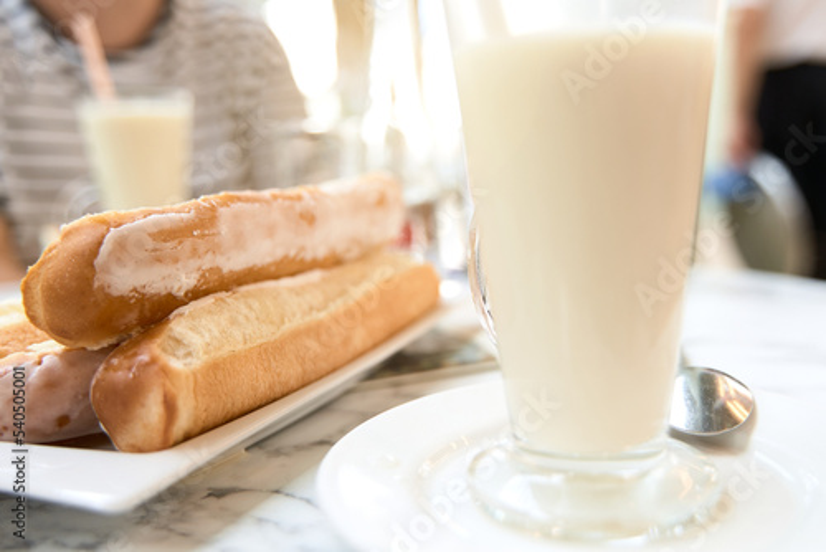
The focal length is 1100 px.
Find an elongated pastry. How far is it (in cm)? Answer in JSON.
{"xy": [200, 253], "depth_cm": 39.1}
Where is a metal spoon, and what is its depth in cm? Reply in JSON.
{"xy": [709, 402], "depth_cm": 37.1}
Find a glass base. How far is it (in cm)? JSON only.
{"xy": [595, 493], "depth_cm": 31.5}
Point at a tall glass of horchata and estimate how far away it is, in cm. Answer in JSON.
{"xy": [139, 146], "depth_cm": 78.8}
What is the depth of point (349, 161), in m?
0.684
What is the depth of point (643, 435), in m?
0.335
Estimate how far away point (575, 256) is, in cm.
32.7
